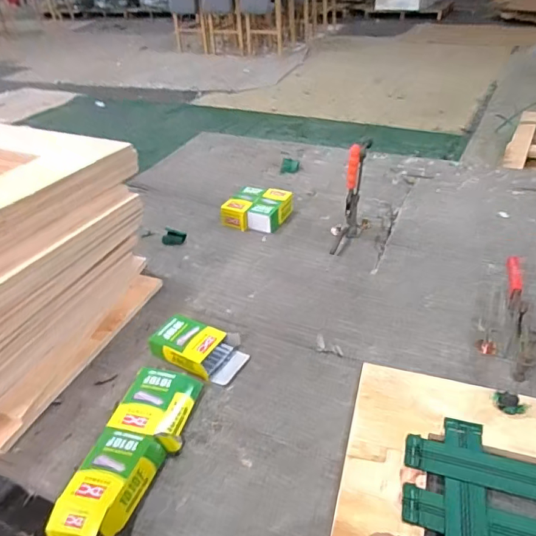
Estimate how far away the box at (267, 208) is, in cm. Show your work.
Edges: (289, 191), (252, 230)
Real size ≈ 12.8 cm
Apparent size = √((289 − 252)² + (230 − 191)²) = 54 px
Focal length ≈ 460 px
Distance from the camera = focal length × real size ÷ apparent size = 460 × 12.8 ÷ 54 = 109.0 cm
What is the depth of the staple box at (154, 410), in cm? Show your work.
Edges: (199, 380), (168, 453)
Real size ≈ 11.6 cm
Apparent size = √((199 − 168)² + (453 − 380)²) = 79 px
Distance from the camera = focal length × real size ÷ apparent size = 460 × 11.6 ÷ 79 = 67.5 cm
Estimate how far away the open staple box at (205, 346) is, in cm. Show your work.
Edges: (152, 334), (245, 365)
Real size ≈ 16.1 cm
Apparent size = √((245 − 152)² + (365 − 334)²) = 98 px
Distance from the camera = focal length × real size ÷ apparent size = 460 × 16.1 ÷ 98 = 75.6 cm
